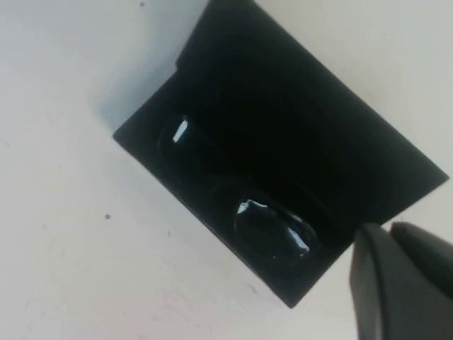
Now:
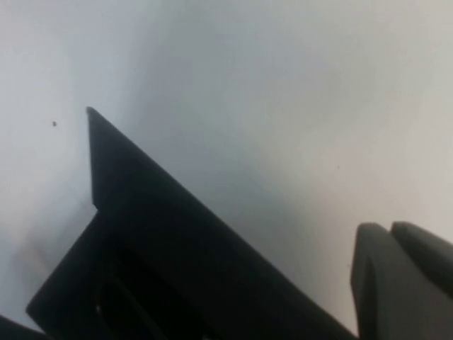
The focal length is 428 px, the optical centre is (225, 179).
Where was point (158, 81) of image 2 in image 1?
out of view
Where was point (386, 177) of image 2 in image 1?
[378, 82]
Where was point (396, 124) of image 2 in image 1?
[389, 51]
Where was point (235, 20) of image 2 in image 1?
out of view
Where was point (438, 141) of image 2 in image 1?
[411, 65]
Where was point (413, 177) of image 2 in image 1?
[394, 84]
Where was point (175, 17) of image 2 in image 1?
out of view
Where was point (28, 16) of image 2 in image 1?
out of view
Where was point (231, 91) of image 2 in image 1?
[285, 11]
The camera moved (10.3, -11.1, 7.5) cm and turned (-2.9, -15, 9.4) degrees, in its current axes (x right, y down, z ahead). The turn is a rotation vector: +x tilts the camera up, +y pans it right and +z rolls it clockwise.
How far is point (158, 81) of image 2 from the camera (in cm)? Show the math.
Same point in image 1: out of view, so can't triangulate
Depth ~ 24.2 cm
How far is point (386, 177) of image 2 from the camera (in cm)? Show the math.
Same point in image 1: (378, 82)
Lens distortion: small
Without the rotation = (378, 82) rotated by (2.9, 15, -9.4) degrees = (500, 6)
Parallax in y = 6 - 177 = -171 px
Pixels from centre = 6 - 179 = -173 px
Depth = (focal length * move down - pixels from centre * move ahead) / parallax = (428 * (-11.1) - (-173) * 7.5) / (-171) = (-4750.8 - (-1297.5)) / (-171) = -3453.3 / (-171) = 20.2 cm
